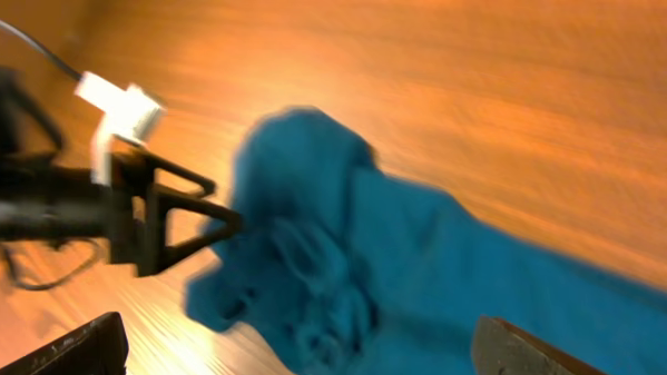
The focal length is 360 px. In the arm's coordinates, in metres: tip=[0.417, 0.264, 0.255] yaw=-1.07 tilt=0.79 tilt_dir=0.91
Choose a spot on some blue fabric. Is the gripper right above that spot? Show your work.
Blue fabric: at (363, 273)
Going straight down, the gripper lands at: (410, 313)
Offset right in the picture ≈ -0.041 m
Offset up in the picture ≈ 0.036 m
Picture right, in the arm's axes = (cos(yaw), sin(yaw)) = (cos(-1.07), sin(-1.07)) = (0.480, -0.877)
Picture up, in the arm's axes = (-sin(yaw), cos(yaw)) = (0.877, 0.480)
Move = offset right * picture right + offset up * picture up = -0.041 * (0.480, -0.877) + 0.036 * (0.877, 0.480) = (0.012, 0.053) m
New position = tip + move = (0.417, 0.264) + (0.012, 0.053) = (0.429, 0.317) m
Distance to move = sqrt(0.012^2 + 0.053^2) = 0.054 m
Lined up (within 0.02 m)? 0.054 >= 0.02, so no
